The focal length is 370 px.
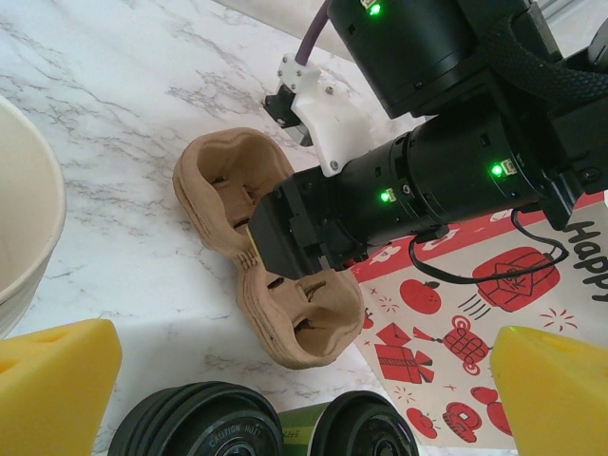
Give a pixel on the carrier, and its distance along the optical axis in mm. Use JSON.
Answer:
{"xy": [222, 180], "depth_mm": 350}

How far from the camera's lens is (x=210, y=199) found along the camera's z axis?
28.6 cm

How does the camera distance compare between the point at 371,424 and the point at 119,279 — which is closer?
the point at 371,424

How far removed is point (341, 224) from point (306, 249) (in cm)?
2.9

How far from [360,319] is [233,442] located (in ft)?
0.531

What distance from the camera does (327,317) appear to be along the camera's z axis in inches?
13.79

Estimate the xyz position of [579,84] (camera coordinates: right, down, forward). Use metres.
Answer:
(0.094, -0.048, 0.124)

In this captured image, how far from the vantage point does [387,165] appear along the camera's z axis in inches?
7.63

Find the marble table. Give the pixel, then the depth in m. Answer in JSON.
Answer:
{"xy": [114, 104], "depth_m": 0.342}

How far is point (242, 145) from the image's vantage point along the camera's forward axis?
13.13 inches

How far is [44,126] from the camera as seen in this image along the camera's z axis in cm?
29.6

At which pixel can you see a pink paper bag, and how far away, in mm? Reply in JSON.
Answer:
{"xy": [446, 322], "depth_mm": 335}

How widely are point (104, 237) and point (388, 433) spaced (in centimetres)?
25.4

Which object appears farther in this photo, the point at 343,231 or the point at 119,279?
the point at 119,279

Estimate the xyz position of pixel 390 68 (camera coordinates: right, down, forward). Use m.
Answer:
(0.038, -0.067, 0.158)

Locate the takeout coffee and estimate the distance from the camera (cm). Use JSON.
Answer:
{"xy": [365, 437], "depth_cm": 23.0}

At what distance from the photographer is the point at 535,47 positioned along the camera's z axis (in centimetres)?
13.9

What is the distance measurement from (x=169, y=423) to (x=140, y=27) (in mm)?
387

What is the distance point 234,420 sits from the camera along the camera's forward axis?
0.212 m

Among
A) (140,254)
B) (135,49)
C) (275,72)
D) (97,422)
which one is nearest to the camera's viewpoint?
(97,422)

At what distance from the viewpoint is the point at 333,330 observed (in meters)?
0.320
